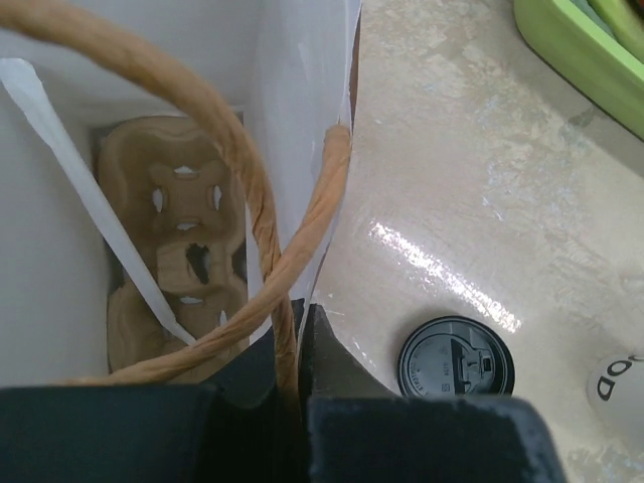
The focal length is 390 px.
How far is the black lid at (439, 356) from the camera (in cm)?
32.2
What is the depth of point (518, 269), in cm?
34.0
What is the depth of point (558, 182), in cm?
34.0
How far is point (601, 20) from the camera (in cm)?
29.0
